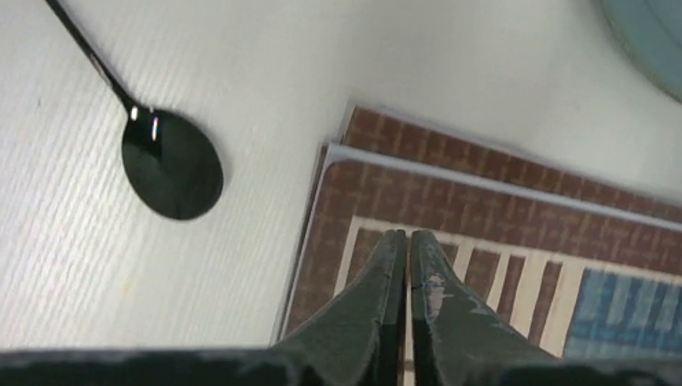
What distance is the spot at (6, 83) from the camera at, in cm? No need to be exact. 27 centimetres
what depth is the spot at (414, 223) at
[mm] 305 millimetres
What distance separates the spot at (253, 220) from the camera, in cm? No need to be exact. 30 centimetres
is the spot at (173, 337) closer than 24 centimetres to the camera Nope
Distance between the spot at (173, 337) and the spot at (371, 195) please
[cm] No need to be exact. 12 centimetres
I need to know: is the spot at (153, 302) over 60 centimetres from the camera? Nope
